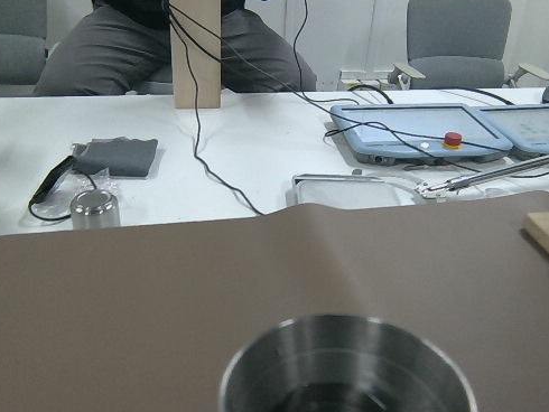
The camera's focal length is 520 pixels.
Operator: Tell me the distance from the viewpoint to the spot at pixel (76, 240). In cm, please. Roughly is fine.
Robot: 48 centimetres.
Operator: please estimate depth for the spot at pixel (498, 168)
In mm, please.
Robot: 824 millimetres.
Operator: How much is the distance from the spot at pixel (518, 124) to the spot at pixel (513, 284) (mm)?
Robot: 667 millimetres.
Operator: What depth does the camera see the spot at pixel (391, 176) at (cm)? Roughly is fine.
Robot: 84 centimetres.
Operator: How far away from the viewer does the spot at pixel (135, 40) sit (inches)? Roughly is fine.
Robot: 50 inches.
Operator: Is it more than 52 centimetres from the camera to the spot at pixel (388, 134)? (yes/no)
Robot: Yes.
